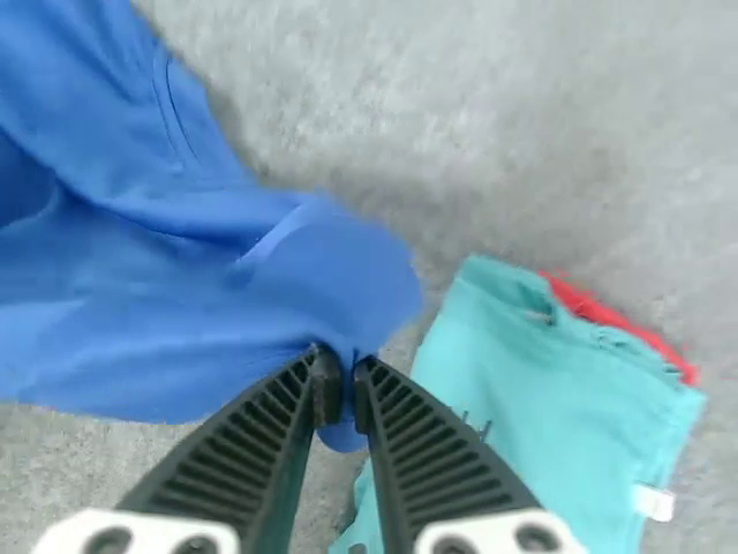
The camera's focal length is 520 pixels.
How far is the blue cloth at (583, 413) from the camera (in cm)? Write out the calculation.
Physical span: about 14.9 cm
Edges: (451, 287), (661, 487)
Span in the image = sqrt((661 - 451)^2 + (487 - 287)^2) = 290 px
Distance from the camera = focal length * physical span / span in the image = 520 * 14.9 / 290 = 26.7 cm
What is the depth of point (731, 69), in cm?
35.7
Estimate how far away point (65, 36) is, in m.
0.261
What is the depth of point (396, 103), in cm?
31.4
